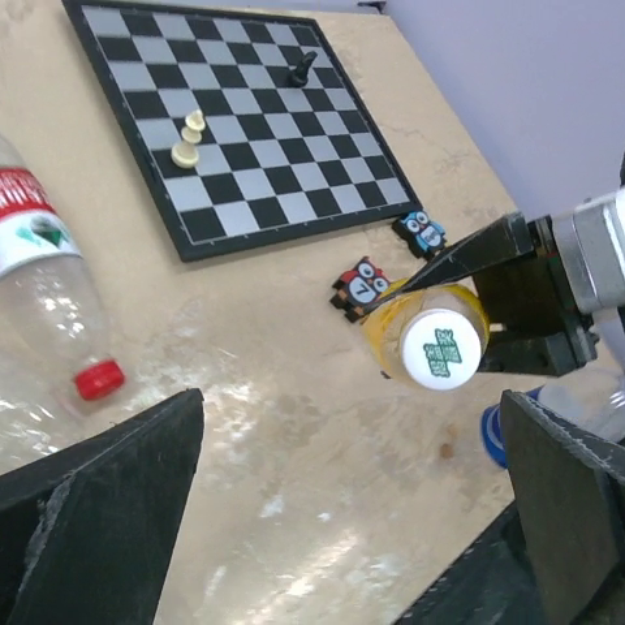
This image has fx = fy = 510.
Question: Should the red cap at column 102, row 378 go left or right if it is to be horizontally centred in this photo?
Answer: right

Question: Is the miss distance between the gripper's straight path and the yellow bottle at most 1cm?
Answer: no

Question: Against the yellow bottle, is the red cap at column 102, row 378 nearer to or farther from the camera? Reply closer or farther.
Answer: farther

